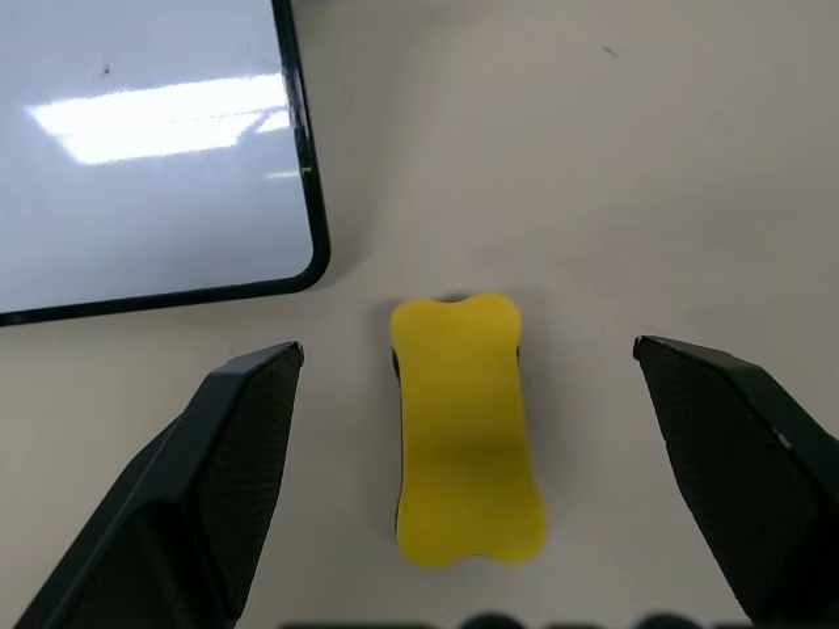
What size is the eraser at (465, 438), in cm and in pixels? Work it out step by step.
Actual size ≈ 6.8 cm
Edges: (457, 300), (473, 555)
Size in pixels = √((473 − 457)² + (555 − 300)²) = 256 px
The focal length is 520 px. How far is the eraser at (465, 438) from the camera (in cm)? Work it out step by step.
Depth = focal length × actual size ÷ size in pixels = 520 × 6.8 ÷ 256 = 13.8 cm
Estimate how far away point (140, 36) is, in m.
0.148
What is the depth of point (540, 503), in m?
0.122
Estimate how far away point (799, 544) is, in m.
0.061
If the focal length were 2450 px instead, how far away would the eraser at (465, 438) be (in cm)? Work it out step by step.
Depth = focal length × actual size ÷ size in pixels = 2450 × 6.8 ÷ 256 = 65.1 cm
